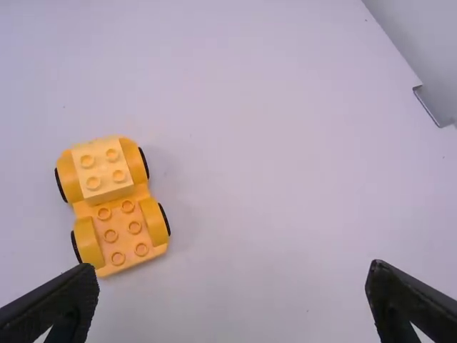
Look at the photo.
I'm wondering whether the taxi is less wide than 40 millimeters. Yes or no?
No
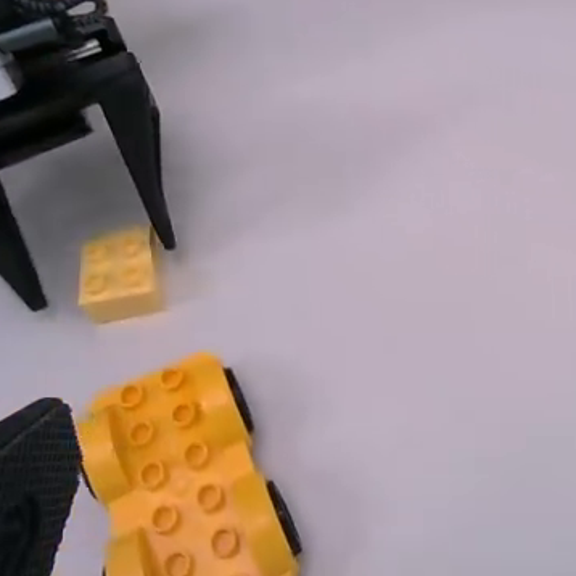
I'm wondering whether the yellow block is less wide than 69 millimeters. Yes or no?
Yes
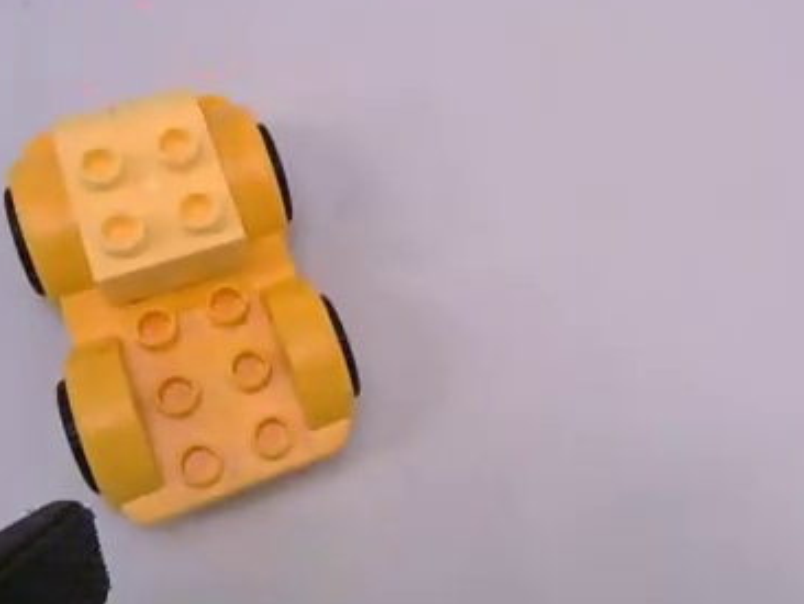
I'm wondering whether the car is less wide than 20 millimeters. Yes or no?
No
